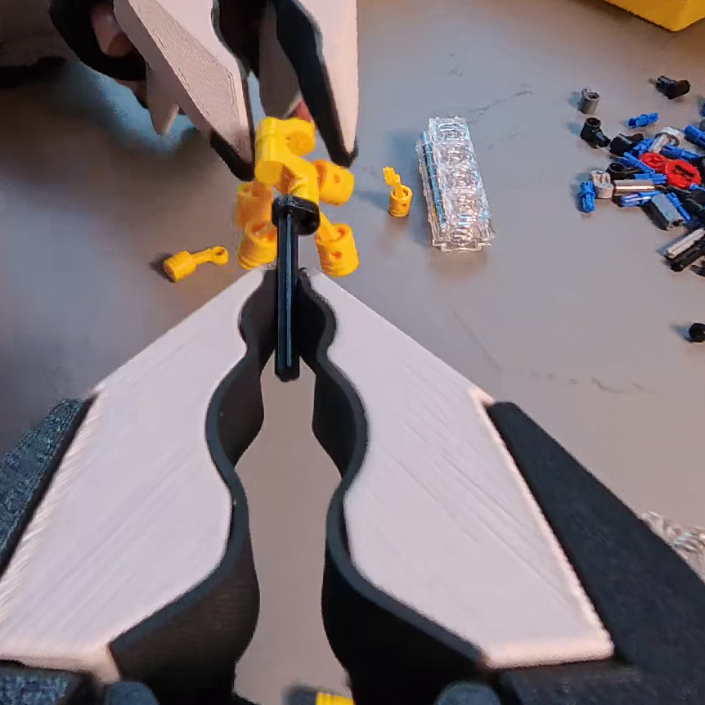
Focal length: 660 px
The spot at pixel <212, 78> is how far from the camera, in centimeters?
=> ~17.1 cm.
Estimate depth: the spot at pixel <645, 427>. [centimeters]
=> ~22.9 cm.
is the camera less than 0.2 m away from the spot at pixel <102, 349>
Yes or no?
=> No.
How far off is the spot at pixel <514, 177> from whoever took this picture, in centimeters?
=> ~30.5 cm.
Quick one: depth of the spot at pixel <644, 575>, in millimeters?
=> ~75 mm.
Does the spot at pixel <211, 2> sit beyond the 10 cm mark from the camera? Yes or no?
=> Yes.
